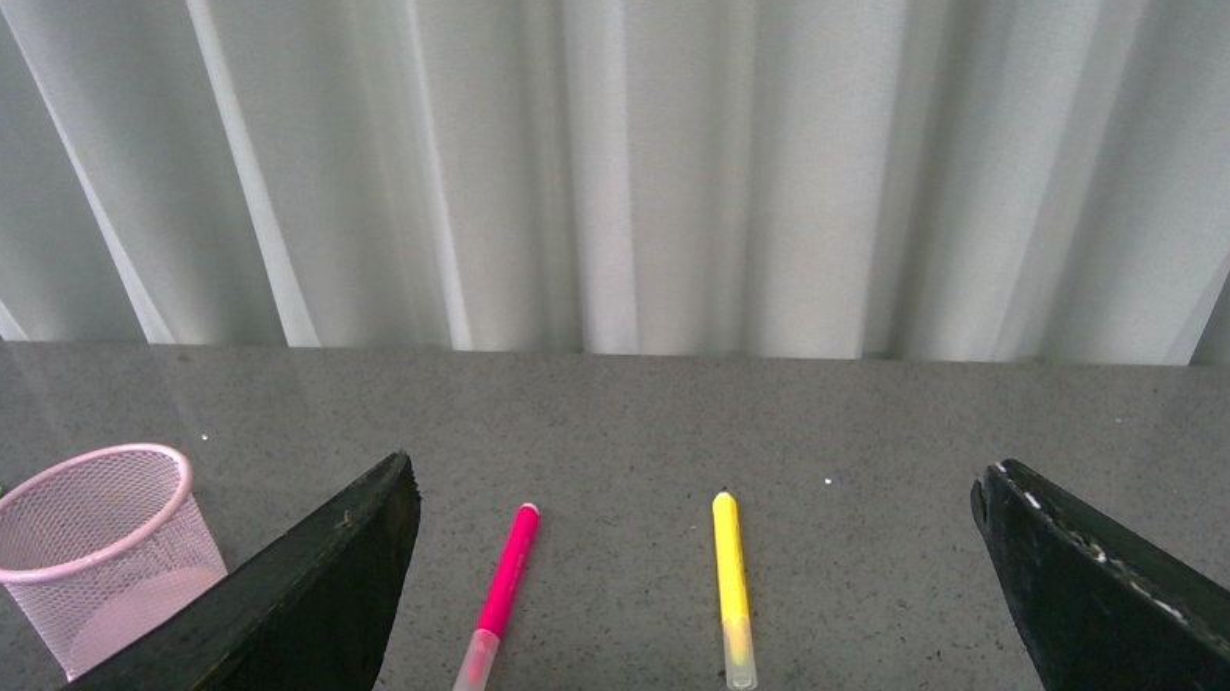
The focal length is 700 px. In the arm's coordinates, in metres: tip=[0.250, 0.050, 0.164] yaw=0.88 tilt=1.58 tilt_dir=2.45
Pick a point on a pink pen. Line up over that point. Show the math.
Pink pen: pixel (496, 608)
Spot straight below the gripper: below the image
Offset right in the image ≈ -0.105 m
Offset up in the image ≈ 0.178 m
Image right, in the arm's axes = (cos(yaw), sin(yaw)) = (cos(0.88), sin(0.88)) = (0.637, 0.771)
Image up, in the arm's axes = (-sin(yaw), cos(yaw)) = (-0.771, 0.637)
Move = offset right × image right + offset up × image up = -0.105 × (0.637, 0.771) + 0.178 × (-0.771, 0.637) = (-0.204, 0.032) m
Target = tip + move = (0.250, 0.050) + (-0.204, 0.032) = (0.046, 0.082) m
Length of the move = √((-0.204)² + 0.032²) = 0.206 m
Lined up already (within 0.02 m)? 0.206 ≥ 0.02, so no
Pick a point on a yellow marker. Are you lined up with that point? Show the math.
Yellow marker: pixel (735, 612)
Spot straight below the gripper: below the image
Offset right in the image ≈ 0.025 m
Offset up in the image ≈ 0.174 m
Image right, in the arm's axes = (cos(yaw), sin(yaw)) = (cos(0.88), sin(0.88)) = (0.637, 0.771)
Image up, in the arm's axes = (-sin(yaw), cos(yaw)) = (-0.771, 0.637)
Move = offset right × image right + offset up × image up = 0.025 × (0.637, 0.771) + 0.174 × (-0.771, 0.637) = (-0.118, 0.130) m
Target = tip + move = (0.250, 0.050) + (-0.118, 0.130) = (0.132, 0.180) m
Length of the move = √((-0.118)² + 0.130²) = 0.176 m
Lined up (within 0.02 m)? 0.176 ≥ 0.02, so no
